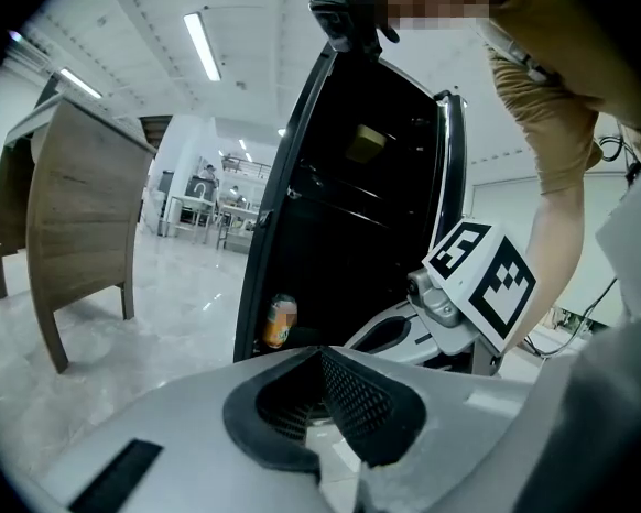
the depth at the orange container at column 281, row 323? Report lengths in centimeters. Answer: That's 33.4 centimeters.
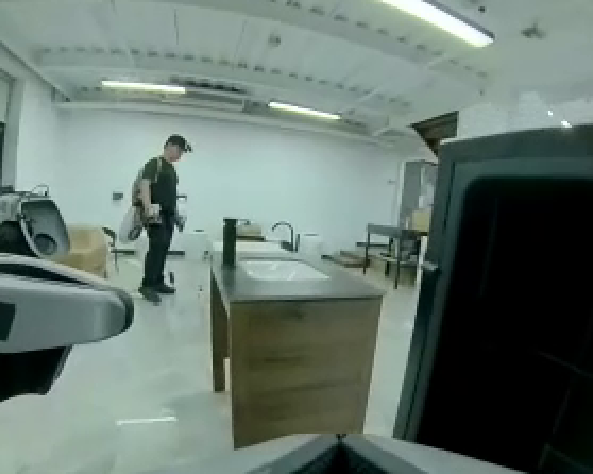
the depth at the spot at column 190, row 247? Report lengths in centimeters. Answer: That's 565.9 centimeters.
